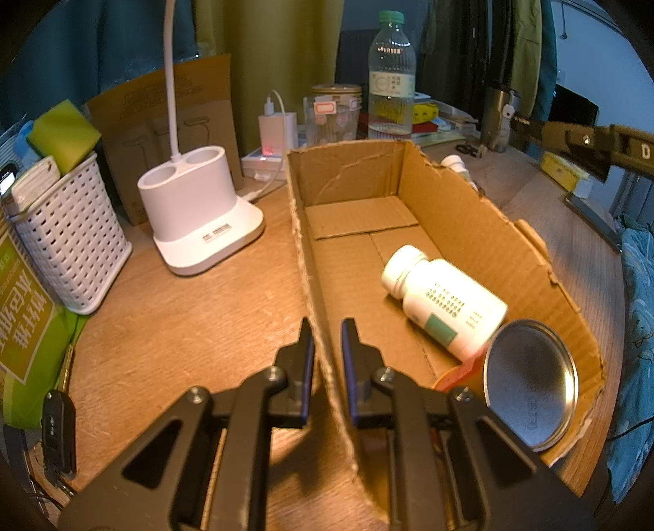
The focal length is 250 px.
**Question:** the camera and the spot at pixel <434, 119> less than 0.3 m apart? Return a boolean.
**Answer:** false

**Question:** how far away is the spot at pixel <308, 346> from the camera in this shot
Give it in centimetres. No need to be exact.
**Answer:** 10 cm

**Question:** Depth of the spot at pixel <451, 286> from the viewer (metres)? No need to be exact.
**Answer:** 0.13 m

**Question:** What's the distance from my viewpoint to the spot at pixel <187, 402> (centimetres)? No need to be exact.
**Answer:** 6 cm

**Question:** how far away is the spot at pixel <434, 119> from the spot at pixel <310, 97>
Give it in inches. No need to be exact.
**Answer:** 14 in

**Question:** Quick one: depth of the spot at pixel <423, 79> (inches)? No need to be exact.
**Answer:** 37 in

